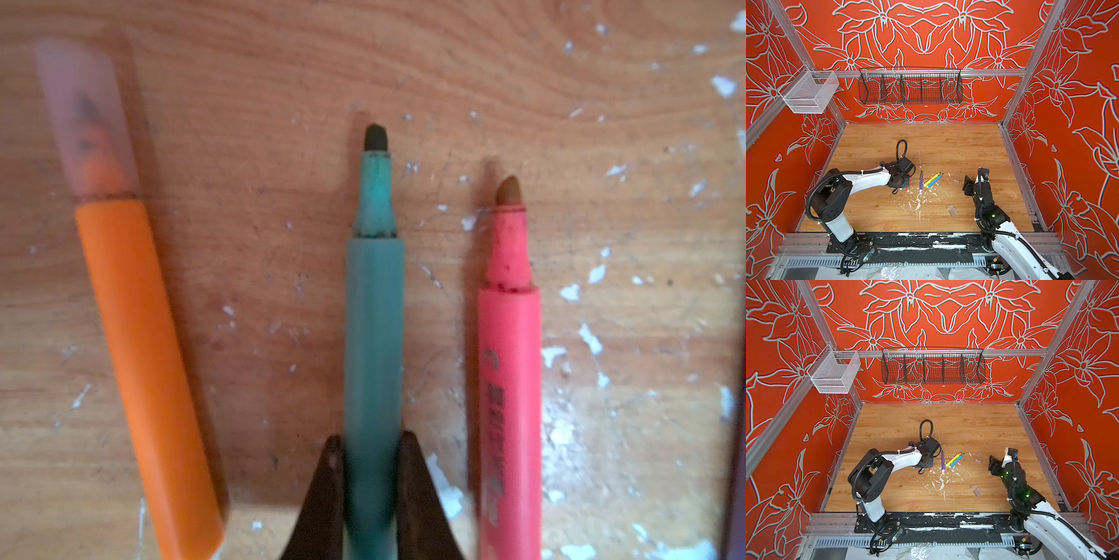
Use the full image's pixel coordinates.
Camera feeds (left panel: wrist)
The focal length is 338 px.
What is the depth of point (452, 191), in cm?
9.2
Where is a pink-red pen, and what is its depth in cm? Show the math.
Position in the image: (511, 387)
Endpoints: (478, 374), (540, 374)
Size in pixels = 540 - 478 = 62 px
Physical size ≈ 1.5 cm
Depth = focal length * physical size / size in pixels = 338 * 1.5 / 62 = 8.2 cm
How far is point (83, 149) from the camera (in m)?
0.083
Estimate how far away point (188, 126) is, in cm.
9.2
